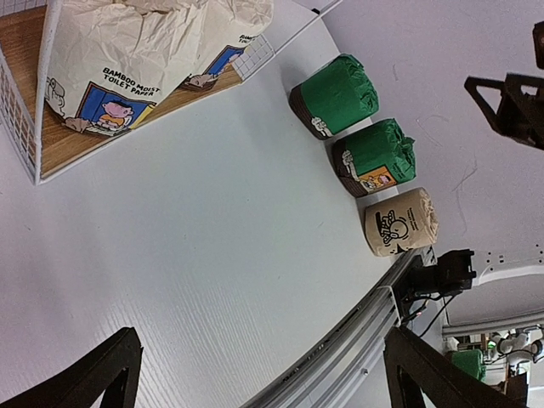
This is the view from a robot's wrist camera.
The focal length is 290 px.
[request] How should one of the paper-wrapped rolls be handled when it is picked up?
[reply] Grip gently around its sides.
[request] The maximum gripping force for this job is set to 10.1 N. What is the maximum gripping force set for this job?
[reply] The maximum gripping force is set to 10.1 N.
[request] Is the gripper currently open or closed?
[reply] It is open.
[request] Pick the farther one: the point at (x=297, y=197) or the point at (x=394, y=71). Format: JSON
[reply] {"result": "point at (x=394, y=71)"}
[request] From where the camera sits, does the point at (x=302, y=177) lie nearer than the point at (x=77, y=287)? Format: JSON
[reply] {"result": false}
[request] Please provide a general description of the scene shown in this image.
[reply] The view looks down on a pale surface with a white wire basket holding packages labelled as bamboo moist toilet paper. Several paper-wrapped items stand along the far edge of the surface, some with green and brown wrapping and one in plain brown. Dark gripper fingers and parts of mechanical equipment are also visible.
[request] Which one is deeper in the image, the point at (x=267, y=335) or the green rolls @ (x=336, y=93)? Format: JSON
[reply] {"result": "green rolls @ (x=336, y=93)"}
